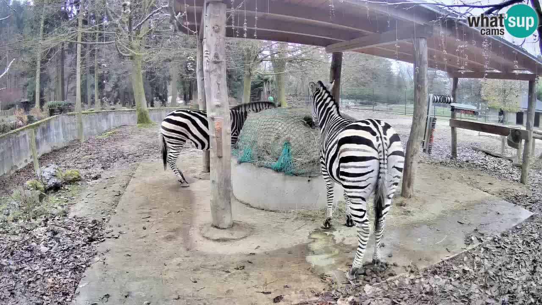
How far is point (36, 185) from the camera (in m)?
7.023
